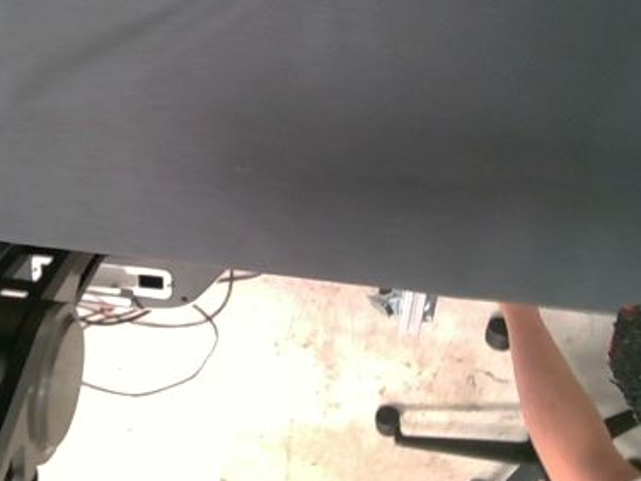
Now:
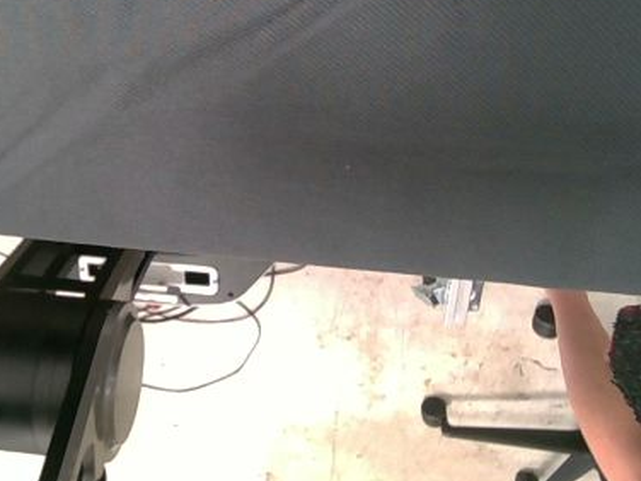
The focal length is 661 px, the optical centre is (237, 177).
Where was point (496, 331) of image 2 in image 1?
[450, 342]
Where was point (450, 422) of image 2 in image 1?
[404, 431]
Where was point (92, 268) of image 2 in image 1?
[43, 269]
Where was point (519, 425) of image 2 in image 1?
[470, 436]
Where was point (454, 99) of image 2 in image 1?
[343, 106]
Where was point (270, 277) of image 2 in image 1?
[227, 282]
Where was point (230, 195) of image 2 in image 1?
[128, 194]
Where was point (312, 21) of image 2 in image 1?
[201, 22]
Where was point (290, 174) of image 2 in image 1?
[186, 175]
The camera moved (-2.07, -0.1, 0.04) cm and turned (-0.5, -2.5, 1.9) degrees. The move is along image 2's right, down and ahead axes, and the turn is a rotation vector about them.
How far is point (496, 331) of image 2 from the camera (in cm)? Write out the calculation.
Match in image 1: (450, 342)
Lens distortion: small
Corrected for the turn = (450, 342) rotated by (0.5, 2.5, -1.9) degrees = (487, 331)
Parallax in x = 487 - 496 = -9 px, too small to triangulate
Depth by eye: about 140.1 cm
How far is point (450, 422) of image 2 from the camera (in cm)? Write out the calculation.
Match in image 1: (404, 431)
Lens distortion: small
Corrected for the turn = (404, 431) rotated by (0.5, 2.5, -1.9) degrees = (443, 421)
Parallax in x = 443 - 450 = -7 px, too small to triangulate
Depth by eye: about 159.3 cm
